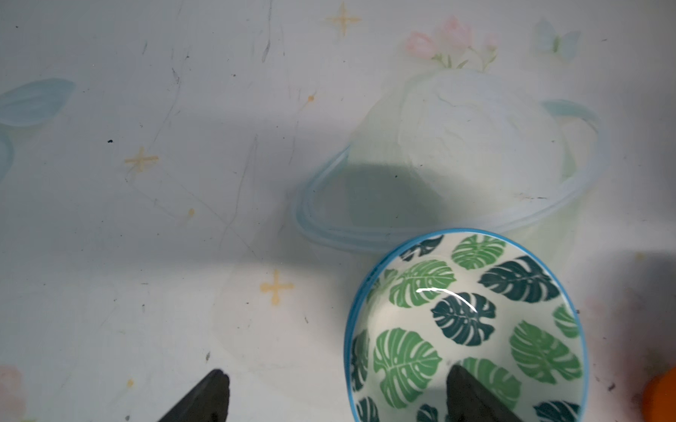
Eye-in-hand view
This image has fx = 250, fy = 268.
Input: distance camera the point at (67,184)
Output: The depth is 7.2 inches.
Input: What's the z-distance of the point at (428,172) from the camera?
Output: It's 8.2 inches away.
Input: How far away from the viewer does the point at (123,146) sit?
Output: 7.5 inches from the camera.
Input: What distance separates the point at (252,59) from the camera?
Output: Roughly 8.3 inches from the viewpoint.
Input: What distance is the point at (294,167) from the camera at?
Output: I'd estimate 7.8 inches.
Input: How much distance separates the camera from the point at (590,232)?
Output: Estimated at 8.3 inches.
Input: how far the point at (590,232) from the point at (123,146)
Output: 14.8 inches
